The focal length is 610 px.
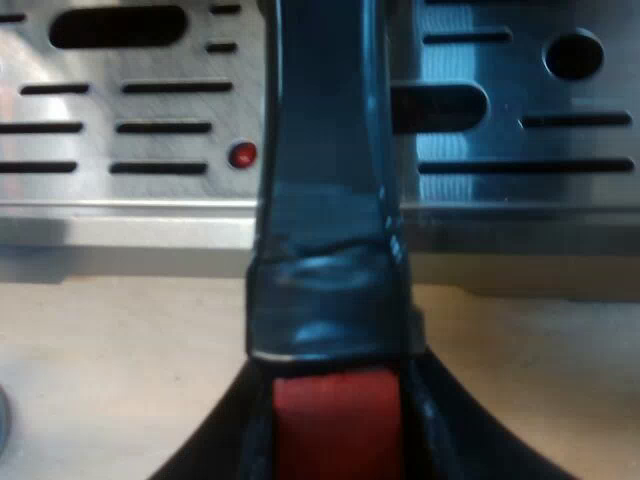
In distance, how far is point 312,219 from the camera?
0.325ft

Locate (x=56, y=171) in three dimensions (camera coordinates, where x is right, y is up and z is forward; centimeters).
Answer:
(-10.0, 2.9, 22.5)

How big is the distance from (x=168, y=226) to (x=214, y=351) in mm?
67

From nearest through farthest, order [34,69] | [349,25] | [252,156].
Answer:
[349,25], [252,156], [34,69]

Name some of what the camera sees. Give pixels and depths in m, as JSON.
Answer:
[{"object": "small red marker", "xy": [241, 154], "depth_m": 0.216}, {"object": "drip tray", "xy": [500, 120], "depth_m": 0.204}, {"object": "holder", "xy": [325, 150], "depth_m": 0.103}]

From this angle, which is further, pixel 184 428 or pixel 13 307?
pixel 13 307

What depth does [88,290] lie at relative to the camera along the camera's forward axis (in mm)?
274

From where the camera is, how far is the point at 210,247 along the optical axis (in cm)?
21.8

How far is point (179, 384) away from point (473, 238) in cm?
13.9

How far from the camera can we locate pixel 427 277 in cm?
22.5

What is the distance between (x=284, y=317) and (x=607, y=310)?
0.612 feet

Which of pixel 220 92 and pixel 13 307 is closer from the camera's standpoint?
pixel 220 92

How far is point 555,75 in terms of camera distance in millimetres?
205

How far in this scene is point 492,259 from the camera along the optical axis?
0.206 metres

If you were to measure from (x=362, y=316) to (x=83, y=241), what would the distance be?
0.161m

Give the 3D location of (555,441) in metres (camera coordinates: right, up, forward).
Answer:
(0.086, -0.072, 0.233)

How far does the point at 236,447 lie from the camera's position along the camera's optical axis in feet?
0.247

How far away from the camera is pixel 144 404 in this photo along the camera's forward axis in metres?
0.259
